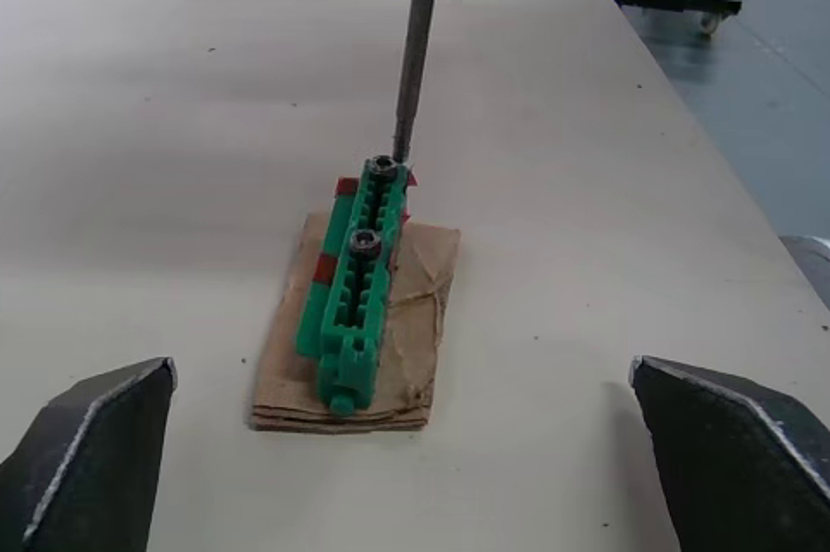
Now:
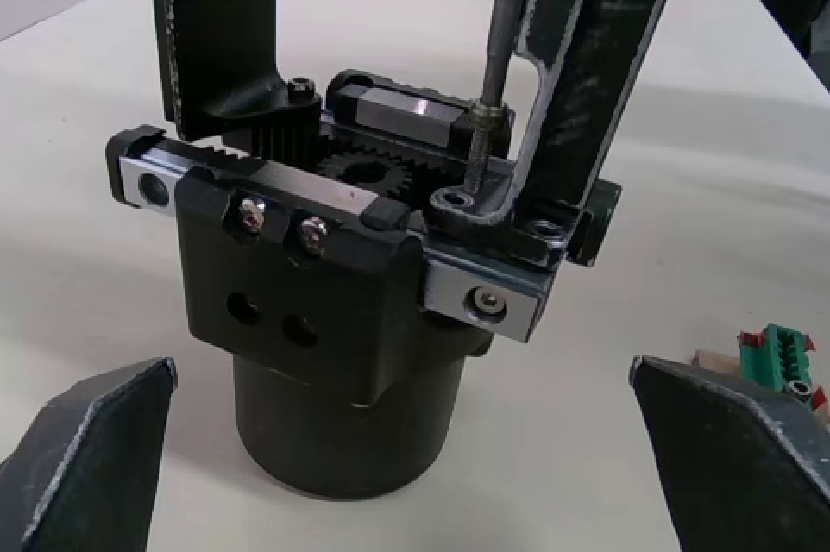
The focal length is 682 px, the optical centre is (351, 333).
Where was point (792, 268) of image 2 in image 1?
[458, 81]
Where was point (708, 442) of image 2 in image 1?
on the gripper
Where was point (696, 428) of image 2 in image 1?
on the gripper
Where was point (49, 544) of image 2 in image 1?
on the gripper
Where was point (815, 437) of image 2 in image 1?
on the gripper
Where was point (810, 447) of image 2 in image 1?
on the gripper
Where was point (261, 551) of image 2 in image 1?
out of view
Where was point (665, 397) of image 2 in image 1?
on the gripper
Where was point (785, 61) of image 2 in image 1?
out of view
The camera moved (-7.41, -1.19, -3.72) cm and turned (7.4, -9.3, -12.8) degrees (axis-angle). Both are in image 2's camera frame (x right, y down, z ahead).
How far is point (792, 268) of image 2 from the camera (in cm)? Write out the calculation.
Same point in image 1: (458, 81)
Lens distortion: small
Without the rotation = (458, 81) rotated by (-7.4, 9.3, 12.8) degrees = (613, 210)
Disparity in x = 613 - 792 = -179 px
Pixels from centre = 613 - 351 = 262 px
Depth = (focal length * move right - pixels from centre * move ahead) / disparity = (682 * (-7.41) - 262 * (-3.72)) / (-179) = (-5053.62 - (-974.64)) / (-179) = -4078.98 / (-179) = 22.8 cm
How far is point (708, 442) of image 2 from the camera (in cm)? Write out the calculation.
Same point in image 1: it moves with the camera, so can't triangulate
Estimated depth ≈ 8.1 cm
